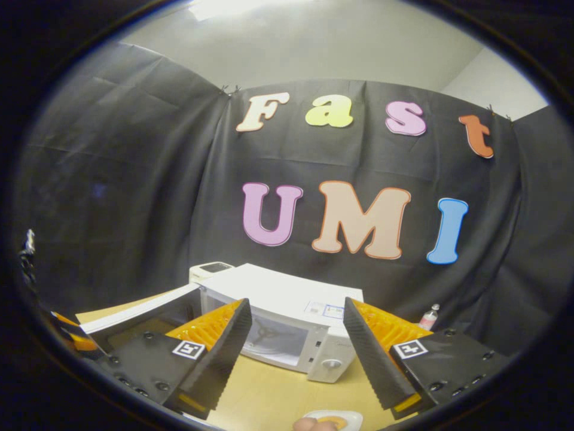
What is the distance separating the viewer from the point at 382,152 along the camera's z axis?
0.700 metres

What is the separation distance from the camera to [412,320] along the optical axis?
2.048 feet

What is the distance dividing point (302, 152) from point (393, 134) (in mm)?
428

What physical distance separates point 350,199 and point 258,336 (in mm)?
659

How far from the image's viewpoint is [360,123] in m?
0.732

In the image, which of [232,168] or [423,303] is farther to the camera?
[232,168]

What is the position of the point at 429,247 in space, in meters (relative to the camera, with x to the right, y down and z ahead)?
(0.588, 0.149, 0.625)

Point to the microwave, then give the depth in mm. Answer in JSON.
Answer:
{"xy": [287, 305], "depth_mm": 402}

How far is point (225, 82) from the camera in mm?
1122

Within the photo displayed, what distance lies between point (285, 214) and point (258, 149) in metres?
0.387

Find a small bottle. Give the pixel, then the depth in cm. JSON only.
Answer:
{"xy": [430, 315], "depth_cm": 48.0}

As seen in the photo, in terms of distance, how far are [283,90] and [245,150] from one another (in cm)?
45.7

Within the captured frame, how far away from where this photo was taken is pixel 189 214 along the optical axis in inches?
37.59

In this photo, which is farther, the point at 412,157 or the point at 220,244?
the point at 220,244

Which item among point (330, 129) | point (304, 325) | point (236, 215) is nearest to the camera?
point (304, 325)

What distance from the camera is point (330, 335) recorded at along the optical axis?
297 millimetres

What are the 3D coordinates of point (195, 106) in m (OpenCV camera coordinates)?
(-0.551, -0.727, 0.865)

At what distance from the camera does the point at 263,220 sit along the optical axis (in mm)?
861

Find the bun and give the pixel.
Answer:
(335, 420)

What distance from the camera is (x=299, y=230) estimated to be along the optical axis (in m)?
0.808
